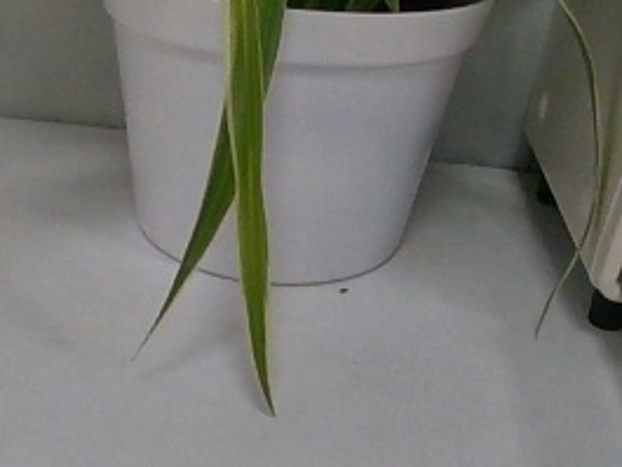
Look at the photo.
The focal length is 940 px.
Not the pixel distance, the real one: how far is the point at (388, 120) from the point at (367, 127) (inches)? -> 0.4
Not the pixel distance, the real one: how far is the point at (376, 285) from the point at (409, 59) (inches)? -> 4.6
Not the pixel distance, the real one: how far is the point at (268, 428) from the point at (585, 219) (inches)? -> 7.2
